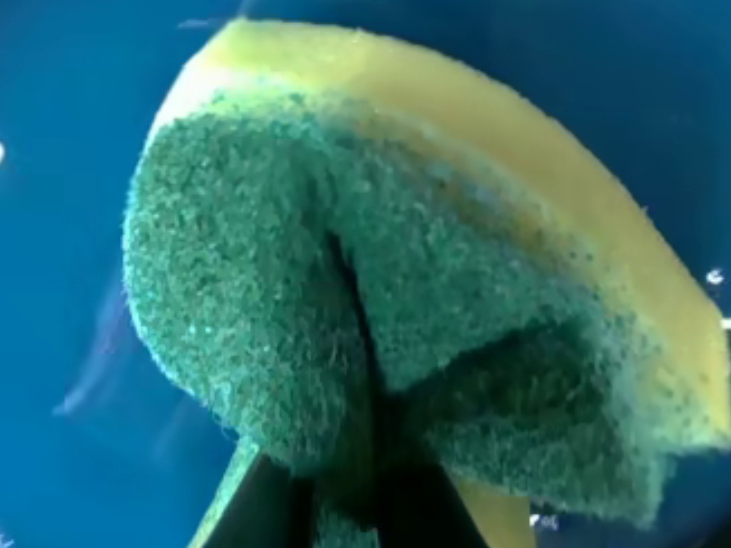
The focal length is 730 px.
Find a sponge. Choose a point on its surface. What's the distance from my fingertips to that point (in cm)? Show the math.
Where the fingertips would meet: at (345, 442), depth ≈ 9.5 cm
Sponge: at (343, 153), depth ≈ 6.9 cm
Forward = object depth − fingertip depth = 6.9 − 9.5 = -2.6 cm
Right of the fingertips ≈ 0.0 cm
Down from the fingertips ≈ -3.7 cm
Distance = √(forward² + right² + down²) = √((-2.6)² + 0.0² + (-3.7)²) = 4.5 cm
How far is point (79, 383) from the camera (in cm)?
12.9
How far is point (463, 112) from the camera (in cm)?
7.2
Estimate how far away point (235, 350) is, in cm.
7.6
